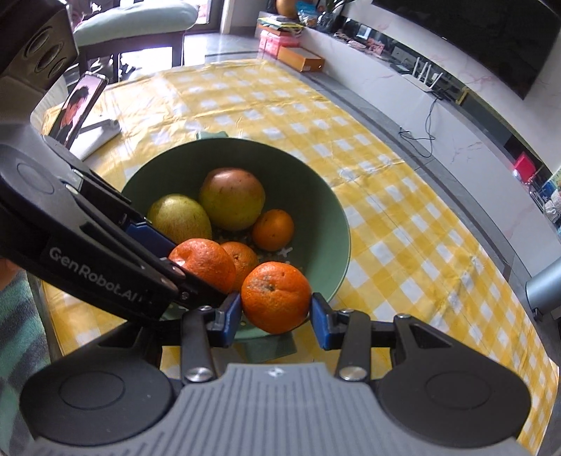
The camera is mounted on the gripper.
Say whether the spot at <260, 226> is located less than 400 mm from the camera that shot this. Yes
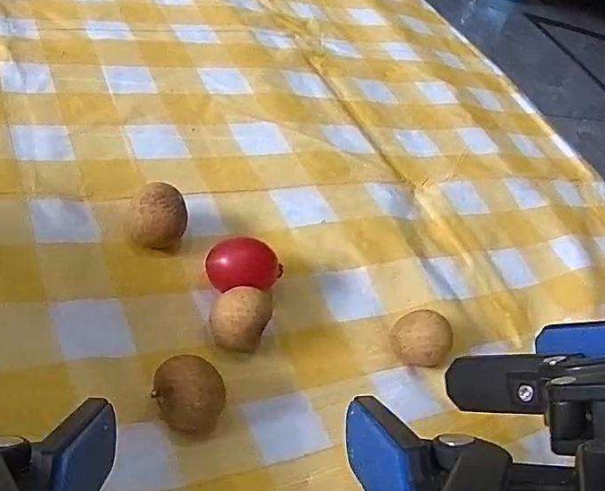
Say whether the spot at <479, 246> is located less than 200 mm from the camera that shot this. No
